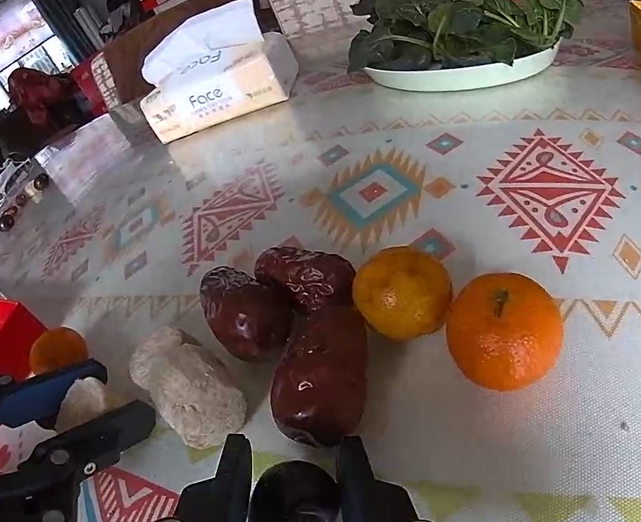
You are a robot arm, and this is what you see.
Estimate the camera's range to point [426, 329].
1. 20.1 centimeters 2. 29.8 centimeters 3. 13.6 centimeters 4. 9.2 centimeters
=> 3.
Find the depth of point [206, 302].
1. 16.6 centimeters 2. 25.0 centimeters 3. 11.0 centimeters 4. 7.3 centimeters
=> 1.
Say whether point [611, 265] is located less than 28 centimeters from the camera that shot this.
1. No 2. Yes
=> 2.
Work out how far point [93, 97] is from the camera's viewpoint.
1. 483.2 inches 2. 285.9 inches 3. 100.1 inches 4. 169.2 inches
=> 3.
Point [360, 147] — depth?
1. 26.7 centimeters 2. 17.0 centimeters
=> 1.
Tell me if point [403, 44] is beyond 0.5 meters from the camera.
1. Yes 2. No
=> 2.
